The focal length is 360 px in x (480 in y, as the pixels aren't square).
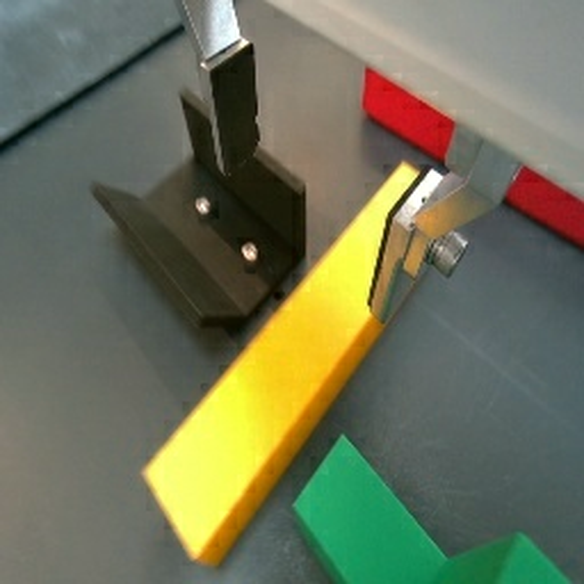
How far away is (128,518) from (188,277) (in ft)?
0.34

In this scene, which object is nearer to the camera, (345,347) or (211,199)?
(345,347)

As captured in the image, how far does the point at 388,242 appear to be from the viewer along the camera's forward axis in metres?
0.12

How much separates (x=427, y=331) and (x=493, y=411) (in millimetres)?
48

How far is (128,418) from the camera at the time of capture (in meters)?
0.21

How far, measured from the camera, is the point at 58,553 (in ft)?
0.59

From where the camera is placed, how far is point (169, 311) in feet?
0.78

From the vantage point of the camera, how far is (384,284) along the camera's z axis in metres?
0.13

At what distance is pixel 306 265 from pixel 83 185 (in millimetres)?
198

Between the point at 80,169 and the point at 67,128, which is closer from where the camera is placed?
the point at 80,169

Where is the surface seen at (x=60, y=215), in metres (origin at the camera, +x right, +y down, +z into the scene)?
(-0.180, -0.046, 0.282)

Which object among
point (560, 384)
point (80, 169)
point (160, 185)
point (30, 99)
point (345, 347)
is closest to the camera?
point (345, 347)

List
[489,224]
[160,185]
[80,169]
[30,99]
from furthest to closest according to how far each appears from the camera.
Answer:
[30,99] > [80,169] > [160,185] > [489,224]

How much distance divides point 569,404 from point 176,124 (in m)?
0.33

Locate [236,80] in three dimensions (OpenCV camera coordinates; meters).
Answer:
(-0.021, -0.067, 0.150)

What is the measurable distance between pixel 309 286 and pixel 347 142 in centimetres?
14.5

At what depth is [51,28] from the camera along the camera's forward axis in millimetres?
336

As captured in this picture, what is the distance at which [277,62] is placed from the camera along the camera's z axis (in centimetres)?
35.8

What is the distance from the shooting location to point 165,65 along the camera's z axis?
14.48 inches

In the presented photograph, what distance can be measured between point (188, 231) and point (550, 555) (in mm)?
249

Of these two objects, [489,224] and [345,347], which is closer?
[345,347]

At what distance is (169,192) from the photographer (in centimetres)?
27.5

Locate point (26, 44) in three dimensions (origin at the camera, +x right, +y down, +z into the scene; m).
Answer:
(-0.241, -0.172, 0.328)
